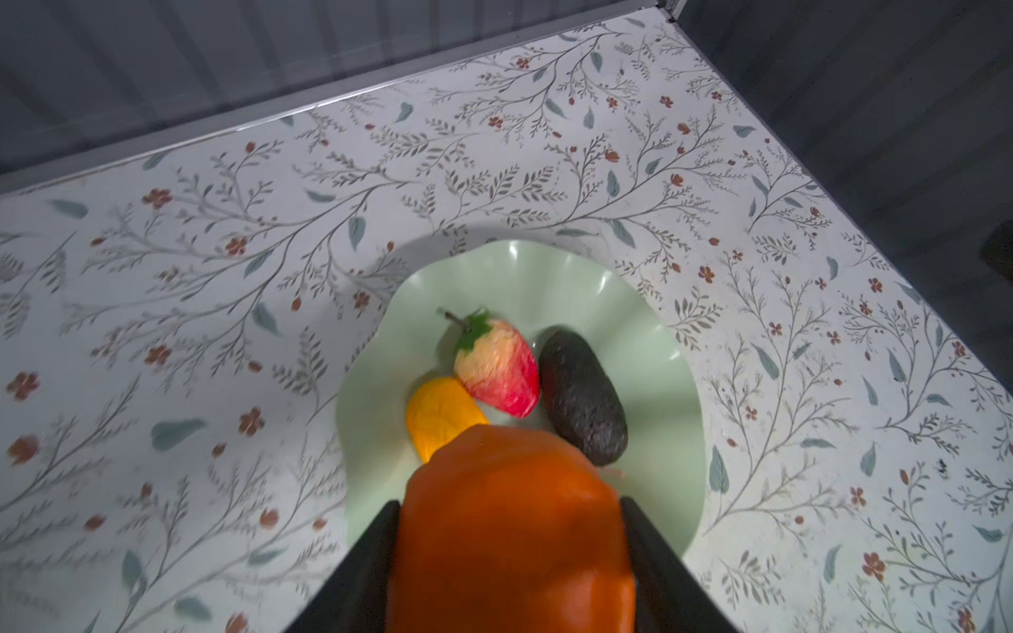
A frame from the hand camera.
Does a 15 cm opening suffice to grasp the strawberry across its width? yes
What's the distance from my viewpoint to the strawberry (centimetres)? 23 cm
